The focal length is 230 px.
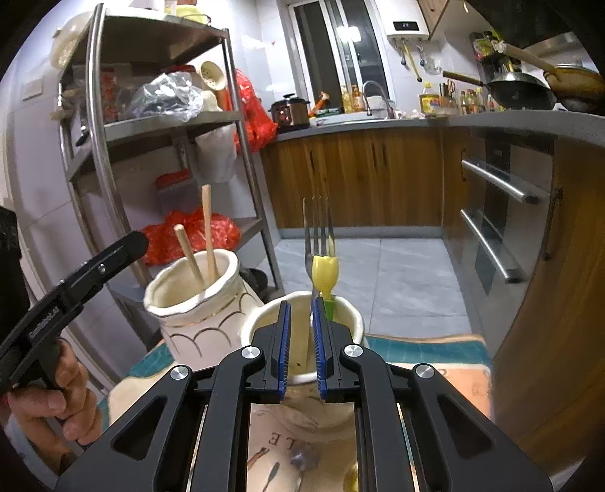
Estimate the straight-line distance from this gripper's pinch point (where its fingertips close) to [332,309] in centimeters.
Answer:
3.3

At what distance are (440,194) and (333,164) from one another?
71.1 cm

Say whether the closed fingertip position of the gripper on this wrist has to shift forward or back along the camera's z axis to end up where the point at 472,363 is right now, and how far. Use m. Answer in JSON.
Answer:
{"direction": "forward", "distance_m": 0.053}

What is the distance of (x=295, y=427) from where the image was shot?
15.6cm

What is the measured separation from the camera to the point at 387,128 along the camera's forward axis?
1177mm

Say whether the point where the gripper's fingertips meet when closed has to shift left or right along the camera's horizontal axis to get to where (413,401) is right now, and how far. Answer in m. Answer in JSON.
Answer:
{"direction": "right", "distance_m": 0.034}

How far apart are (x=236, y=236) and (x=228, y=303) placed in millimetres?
598

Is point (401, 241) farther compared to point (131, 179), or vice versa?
point (401, 241)

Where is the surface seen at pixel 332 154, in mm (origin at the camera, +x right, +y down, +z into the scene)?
(187, -600, 1371)

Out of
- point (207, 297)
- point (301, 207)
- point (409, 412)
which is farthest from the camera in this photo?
point (301, 207)

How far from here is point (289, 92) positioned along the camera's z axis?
1604 millimetres

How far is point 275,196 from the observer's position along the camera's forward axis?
5.437 ft

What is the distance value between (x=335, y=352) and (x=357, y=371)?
0.013 metres

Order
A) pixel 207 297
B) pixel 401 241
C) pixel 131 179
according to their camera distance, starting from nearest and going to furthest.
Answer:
pixel 207 297
pixel 131 179
pixel 401 241

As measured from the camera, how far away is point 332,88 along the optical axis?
5.573 ft

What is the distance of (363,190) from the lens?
55.99 inches

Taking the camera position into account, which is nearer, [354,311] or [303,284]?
[354,311]

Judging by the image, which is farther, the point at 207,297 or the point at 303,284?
the point at 303,284

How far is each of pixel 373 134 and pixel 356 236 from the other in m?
0.706

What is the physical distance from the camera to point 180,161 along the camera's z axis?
0.893 metres

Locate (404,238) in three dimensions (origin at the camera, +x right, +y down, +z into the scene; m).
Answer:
(0.687, -0.080, 1.486)

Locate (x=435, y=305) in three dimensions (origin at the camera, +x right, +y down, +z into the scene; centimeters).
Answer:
(59.8, 25.0, 91.3)

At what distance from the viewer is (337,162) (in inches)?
54.65

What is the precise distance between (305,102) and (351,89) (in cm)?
54.7

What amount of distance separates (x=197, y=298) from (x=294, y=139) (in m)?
1.470

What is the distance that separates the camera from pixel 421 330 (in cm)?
81.8

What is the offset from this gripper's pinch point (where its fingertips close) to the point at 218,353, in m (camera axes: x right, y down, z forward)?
(-0.058, 0.034, 0.011)
